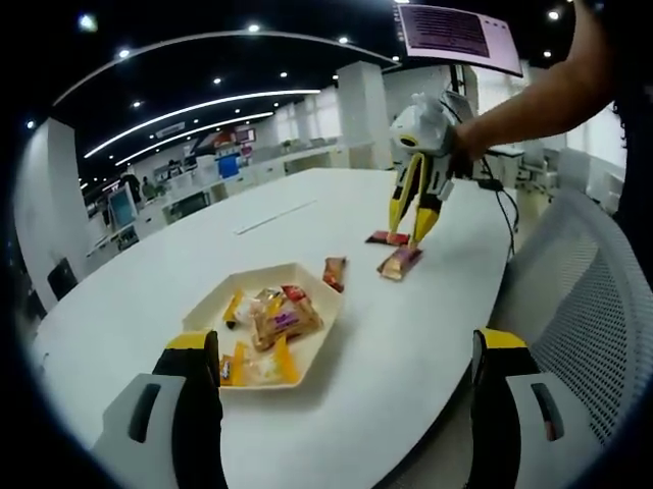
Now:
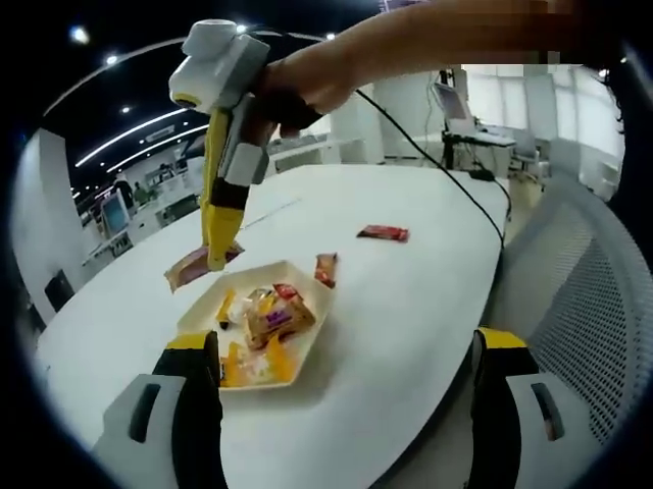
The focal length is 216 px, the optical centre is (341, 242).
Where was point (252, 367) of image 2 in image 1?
[258, 367]
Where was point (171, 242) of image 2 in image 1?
[178, 239]
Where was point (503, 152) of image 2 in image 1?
[511, 162]
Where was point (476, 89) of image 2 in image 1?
[487, 98]
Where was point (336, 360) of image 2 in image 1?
[342, 363]
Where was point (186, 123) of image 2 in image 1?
[196, 121]
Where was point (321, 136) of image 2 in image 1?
[332, 139]
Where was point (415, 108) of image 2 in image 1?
hidden
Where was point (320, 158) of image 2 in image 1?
[330, 161]
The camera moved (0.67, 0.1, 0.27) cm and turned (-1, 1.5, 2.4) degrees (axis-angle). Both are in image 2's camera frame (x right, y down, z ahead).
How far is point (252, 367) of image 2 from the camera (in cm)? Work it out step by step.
In image 1: (258, 367)
Lens distortion: too large to triangulate
Depth ≈ 18.1 cm
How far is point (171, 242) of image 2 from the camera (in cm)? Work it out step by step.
In image 1: (178, 239)
Lens distortion: too large to triangulate
Depth ≈ 59.6 cm
